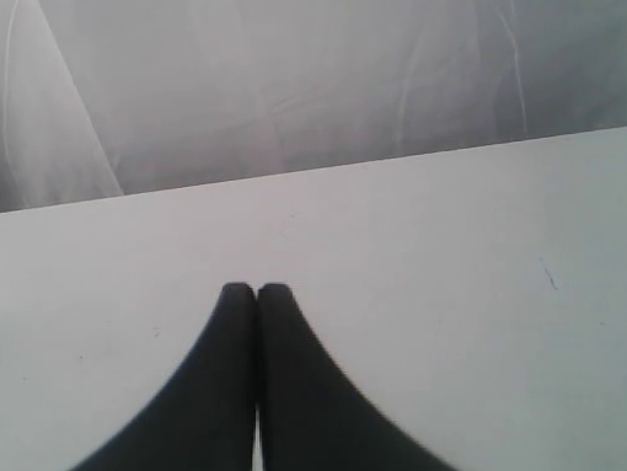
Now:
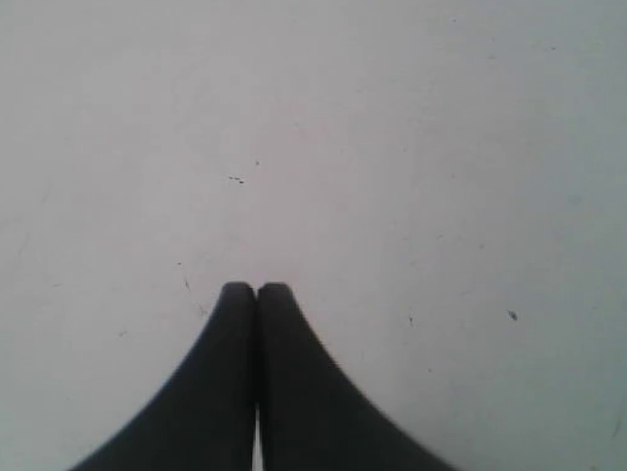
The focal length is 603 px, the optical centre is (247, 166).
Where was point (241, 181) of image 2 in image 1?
out of view
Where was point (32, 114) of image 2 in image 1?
hidden
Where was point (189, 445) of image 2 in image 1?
on the gripper
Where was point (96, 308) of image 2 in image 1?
out of view
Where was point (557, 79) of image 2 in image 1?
out of view
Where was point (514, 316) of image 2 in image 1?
out of view
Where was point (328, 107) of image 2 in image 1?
[500, 428]
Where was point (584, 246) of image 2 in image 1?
out of view
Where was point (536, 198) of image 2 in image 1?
out of view
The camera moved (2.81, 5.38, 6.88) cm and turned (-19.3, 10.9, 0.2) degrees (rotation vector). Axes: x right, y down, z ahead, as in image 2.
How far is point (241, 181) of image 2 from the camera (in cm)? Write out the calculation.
Same point in image 1: out of view, so can't triangulate
Depth by eye ≈ 30.1 cm
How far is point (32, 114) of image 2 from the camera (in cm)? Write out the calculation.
Same point in image 1: hidden, so can't triangulate
Depth by eye ≈ 35.8 cm
